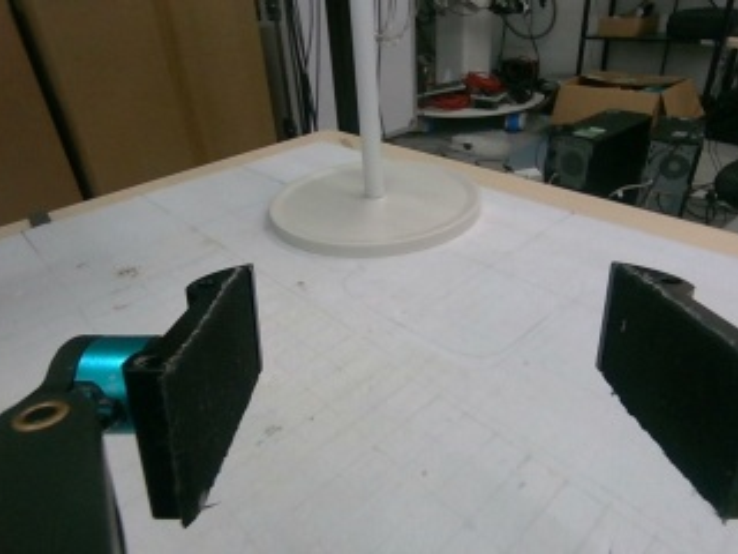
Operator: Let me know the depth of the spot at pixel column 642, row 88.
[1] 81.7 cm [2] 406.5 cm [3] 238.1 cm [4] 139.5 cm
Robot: 3
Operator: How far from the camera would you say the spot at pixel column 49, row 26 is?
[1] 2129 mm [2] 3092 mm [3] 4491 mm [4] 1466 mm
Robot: 4
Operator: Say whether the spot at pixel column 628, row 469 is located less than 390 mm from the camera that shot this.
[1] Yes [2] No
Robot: 1
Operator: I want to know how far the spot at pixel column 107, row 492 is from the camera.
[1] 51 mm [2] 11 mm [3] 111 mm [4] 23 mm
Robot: 1
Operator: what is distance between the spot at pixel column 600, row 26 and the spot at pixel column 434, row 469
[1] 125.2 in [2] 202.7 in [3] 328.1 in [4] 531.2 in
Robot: 1
